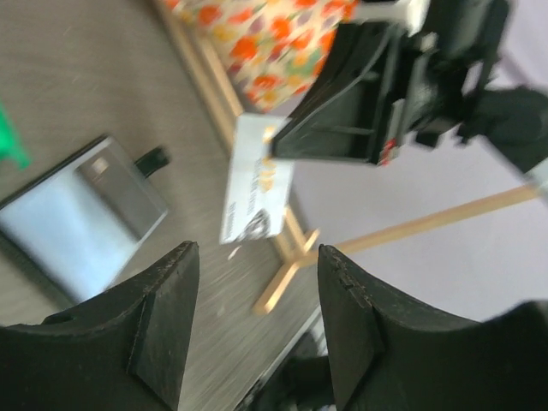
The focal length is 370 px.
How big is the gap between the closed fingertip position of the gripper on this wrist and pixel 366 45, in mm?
185

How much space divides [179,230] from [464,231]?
52.4cm

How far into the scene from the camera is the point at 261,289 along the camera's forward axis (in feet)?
1.707

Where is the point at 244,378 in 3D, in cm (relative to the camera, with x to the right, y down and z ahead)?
(-3.4, 20.0, 42.6)

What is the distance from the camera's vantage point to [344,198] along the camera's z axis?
75.1 centimetres

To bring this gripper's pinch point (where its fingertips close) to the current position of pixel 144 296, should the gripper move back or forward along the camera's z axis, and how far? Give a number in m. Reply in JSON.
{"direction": "back", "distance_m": 0.060}

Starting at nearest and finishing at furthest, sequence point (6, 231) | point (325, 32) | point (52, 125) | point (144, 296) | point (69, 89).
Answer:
point (144, 296)
point (6, 231)
point (52, 125)
point (69, 89)
point (325, 32)

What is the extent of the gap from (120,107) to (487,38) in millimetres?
359

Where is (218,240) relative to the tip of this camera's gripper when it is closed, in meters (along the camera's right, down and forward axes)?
(-0.064, 0.026, 0.325)

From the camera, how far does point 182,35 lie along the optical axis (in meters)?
0.541

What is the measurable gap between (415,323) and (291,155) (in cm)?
19.7

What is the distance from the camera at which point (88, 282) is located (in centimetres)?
28.9

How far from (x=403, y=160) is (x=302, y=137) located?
19.53 inches

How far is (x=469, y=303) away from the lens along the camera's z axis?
0.697m

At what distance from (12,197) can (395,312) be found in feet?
0.970

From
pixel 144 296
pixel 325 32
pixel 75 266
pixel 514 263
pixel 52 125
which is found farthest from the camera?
pixel 514 263

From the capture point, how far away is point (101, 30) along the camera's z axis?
1.373 feet

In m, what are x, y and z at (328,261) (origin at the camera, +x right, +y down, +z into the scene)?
(0.018, 0.019, 0.124)

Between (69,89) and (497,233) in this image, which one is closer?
(69,89)

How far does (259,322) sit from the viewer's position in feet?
1.602

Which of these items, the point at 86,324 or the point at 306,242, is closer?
the point at 86,324

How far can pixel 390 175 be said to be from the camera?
0.709 meters

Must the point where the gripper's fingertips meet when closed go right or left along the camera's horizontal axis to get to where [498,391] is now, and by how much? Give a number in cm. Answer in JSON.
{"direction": "right", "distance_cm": 3.2}

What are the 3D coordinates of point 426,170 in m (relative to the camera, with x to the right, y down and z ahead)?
(0.280, -0.063, 0.684)

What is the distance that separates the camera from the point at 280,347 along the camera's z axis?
0.511m

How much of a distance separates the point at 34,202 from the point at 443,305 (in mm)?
701

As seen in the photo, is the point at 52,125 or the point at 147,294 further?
the point at 52,125
